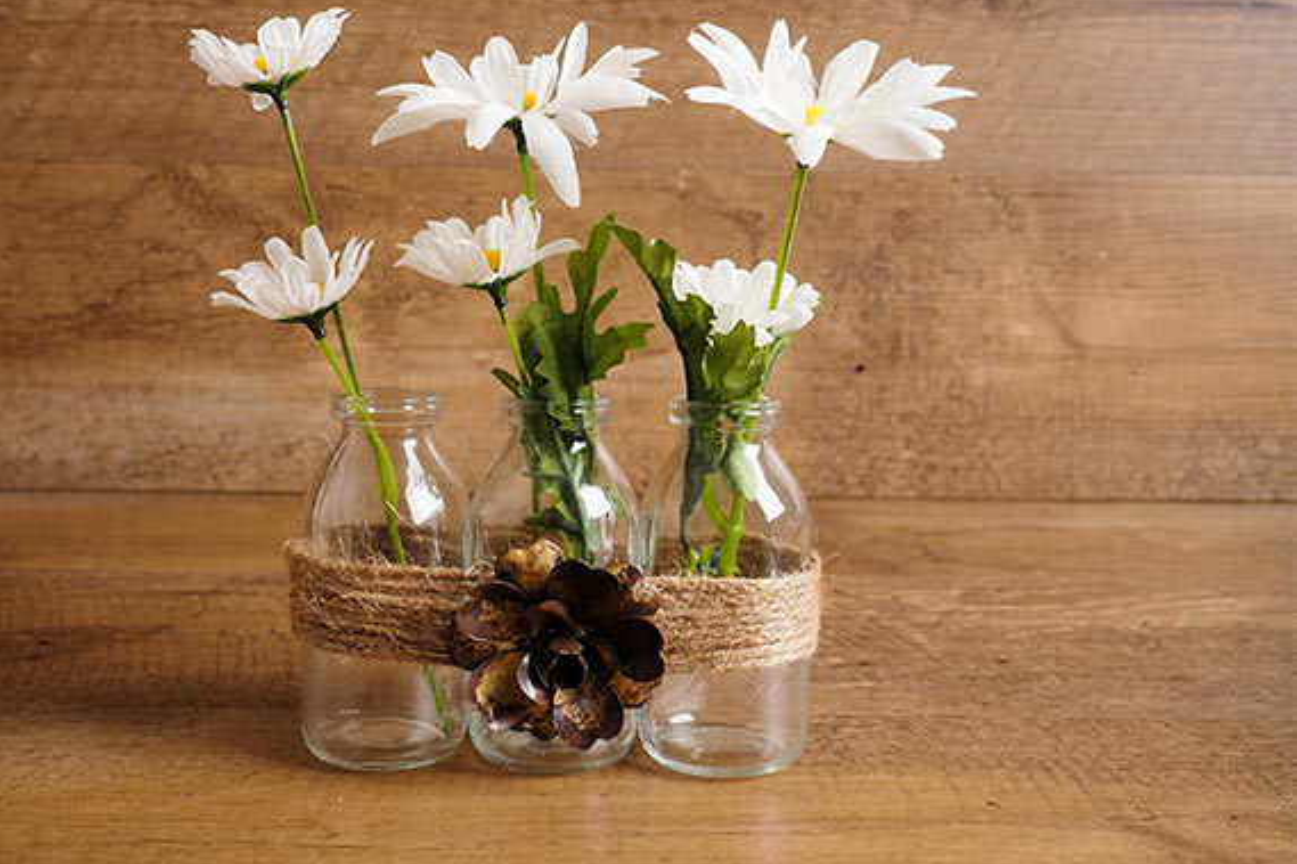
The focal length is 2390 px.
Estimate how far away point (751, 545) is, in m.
0.793
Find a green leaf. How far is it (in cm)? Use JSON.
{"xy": [575, 329], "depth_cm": 78.8}
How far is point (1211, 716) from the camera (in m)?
0.857
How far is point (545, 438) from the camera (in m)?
0.789
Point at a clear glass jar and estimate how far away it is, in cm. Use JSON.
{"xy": [363, 530], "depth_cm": 80.1}
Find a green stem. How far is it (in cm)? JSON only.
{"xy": [388, 504], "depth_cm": 79.8}
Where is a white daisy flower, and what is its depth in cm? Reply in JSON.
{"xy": [525, 99], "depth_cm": 75.4}
